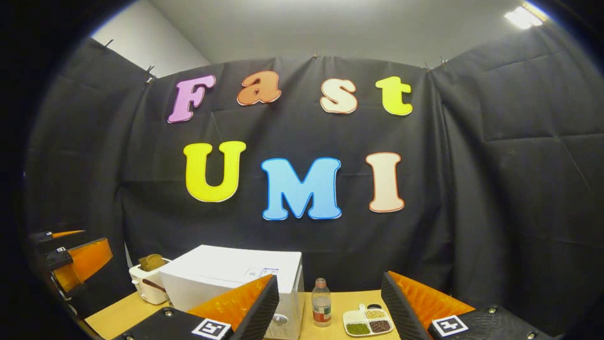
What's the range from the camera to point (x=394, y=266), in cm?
Point (x=394, y=266) sits about 73.9 cm away.
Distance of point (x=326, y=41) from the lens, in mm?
Point (x=326, y=41) sits about 1699 mm away.
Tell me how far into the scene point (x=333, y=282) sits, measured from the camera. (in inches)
Depth: 29.6 in.
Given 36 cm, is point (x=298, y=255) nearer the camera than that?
No.
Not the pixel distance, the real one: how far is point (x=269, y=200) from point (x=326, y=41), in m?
Approximately 1.897 m.
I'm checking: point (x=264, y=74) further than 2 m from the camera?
No.
